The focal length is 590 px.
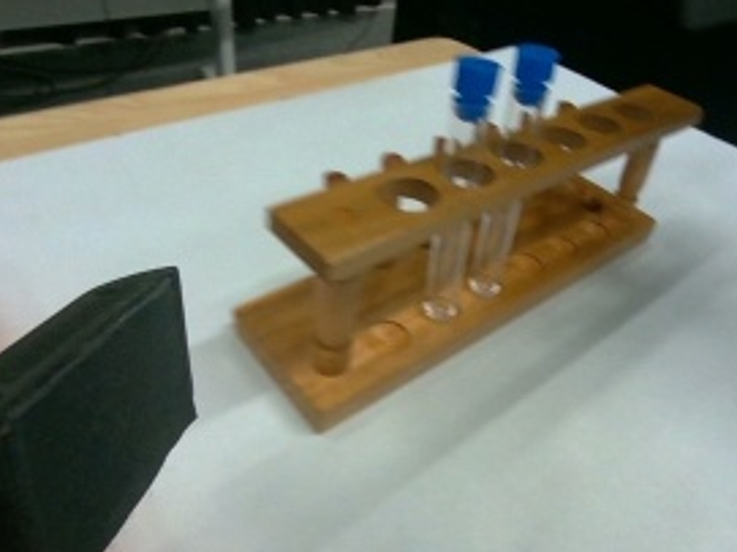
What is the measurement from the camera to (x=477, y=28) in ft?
4.408

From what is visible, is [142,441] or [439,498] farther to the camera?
[439,498]

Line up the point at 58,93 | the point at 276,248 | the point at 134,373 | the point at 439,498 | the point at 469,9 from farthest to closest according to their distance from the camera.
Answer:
the point at 58,93
the point at 469,9
the point at 276,248
the point at 439,498
the point at 134,373

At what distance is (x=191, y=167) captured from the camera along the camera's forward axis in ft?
1.218

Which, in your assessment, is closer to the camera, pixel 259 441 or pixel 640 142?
pixel 259 441

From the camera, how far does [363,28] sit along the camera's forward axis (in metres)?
2.447

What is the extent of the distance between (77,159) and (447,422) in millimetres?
275

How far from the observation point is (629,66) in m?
0.996

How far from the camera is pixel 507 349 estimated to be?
10.68 inches

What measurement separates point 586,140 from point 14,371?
0.243m

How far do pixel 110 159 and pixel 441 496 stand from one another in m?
0.284

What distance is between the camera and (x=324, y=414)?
22.4cm

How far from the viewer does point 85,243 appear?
308 mm

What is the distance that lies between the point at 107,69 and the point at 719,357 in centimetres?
204.9

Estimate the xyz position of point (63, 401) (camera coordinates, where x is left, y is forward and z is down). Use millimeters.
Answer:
(32, 65, 13)

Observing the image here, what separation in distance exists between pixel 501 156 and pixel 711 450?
0.496 ft

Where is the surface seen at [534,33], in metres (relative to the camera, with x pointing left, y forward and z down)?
(-0.345, 1.194, -0.503)

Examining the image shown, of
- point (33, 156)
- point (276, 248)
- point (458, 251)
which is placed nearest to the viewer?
point (458, 251)

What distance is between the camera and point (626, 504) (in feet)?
0.704

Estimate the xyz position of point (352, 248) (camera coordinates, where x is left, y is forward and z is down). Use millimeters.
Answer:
(5, 182, -8)

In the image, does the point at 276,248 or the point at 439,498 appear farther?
the point at 276,248

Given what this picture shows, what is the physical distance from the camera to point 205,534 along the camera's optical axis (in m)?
0.199

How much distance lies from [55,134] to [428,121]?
0.867 feet
